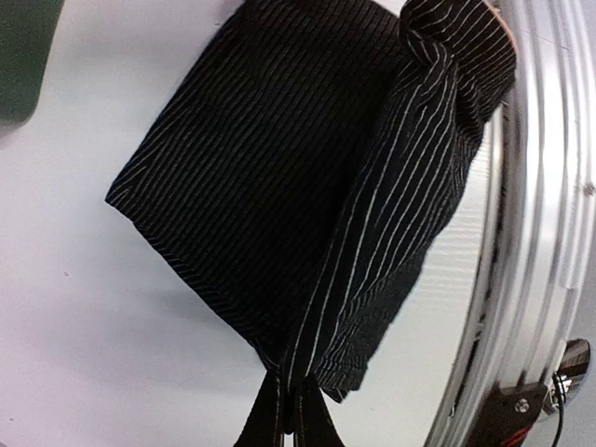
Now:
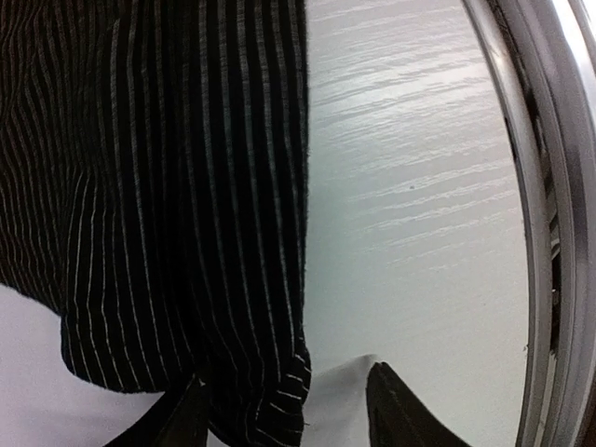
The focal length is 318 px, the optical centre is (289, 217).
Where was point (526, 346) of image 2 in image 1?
[450, 365]
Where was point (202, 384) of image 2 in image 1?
on the gripper
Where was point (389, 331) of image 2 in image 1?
[396, 334]
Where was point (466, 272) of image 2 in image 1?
[435, 319]
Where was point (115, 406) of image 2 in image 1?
[226, 343]
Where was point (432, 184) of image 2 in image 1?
[435, 279]
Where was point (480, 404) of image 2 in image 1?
[421, 388]
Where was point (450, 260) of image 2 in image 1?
[430, 311]
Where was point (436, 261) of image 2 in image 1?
[425, 310]
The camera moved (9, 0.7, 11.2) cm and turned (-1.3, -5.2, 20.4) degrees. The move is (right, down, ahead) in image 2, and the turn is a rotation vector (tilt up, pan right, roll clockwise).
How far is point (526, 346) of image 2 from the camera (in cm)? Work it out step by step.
Same point in image 1: (450, 365)
Lens distortion: too large to triangulate
Depth: about 9.6 cm
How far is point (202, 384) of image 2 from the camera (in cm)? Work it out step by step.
Same point in image 1: it moves with the camera, so can't triangulate
Depth: about 8.8 cm
